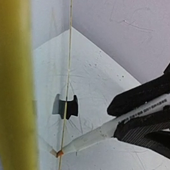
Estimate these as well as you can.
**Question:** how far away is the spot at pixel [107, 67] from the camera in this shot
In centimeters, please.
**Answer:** 60.4

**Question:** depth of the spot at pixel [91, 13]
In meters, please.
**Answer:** 0.671

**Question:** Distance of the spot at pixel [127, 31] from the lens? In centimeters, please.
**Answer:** 67.1

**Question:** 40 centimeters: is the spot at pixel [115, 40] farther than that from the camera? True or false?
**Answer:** True.

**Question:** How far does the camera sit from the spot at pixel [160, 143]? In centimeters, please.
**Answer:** 13.4

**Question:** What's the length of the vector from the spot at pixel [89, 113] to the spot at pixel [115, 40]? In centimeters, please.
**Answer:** 36.9

